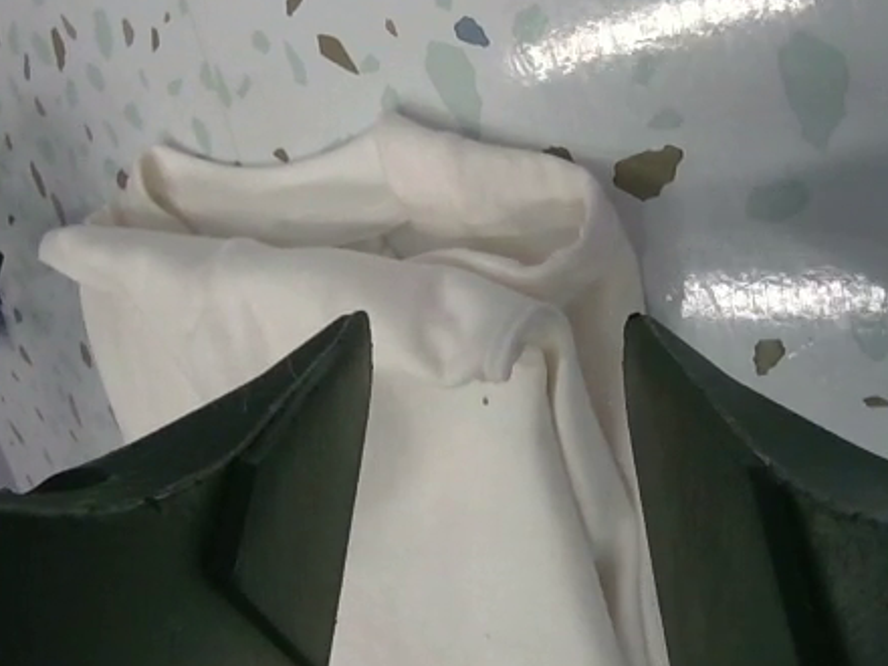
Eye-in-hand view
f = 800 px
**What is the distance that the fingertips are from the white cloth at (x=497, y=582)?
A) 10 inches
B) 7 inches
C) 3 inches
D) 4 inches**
D

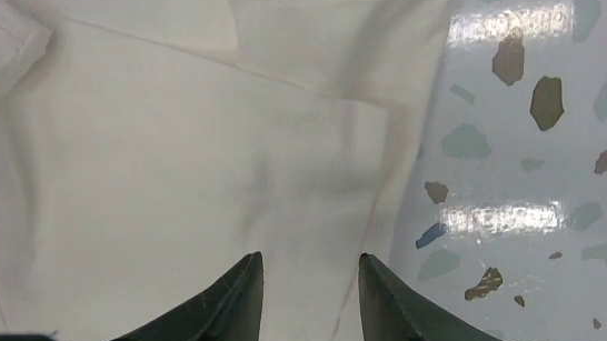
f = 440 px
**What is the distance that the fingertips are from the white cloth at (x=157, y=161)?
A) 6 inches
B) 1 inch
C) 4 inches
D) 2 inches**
C

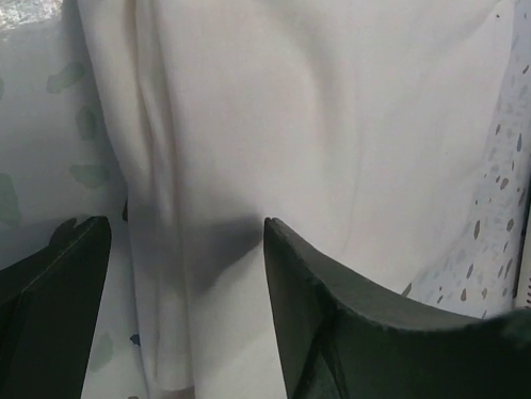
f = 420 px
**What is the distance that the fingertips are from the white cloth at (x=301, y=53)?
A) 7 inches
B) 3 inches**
B

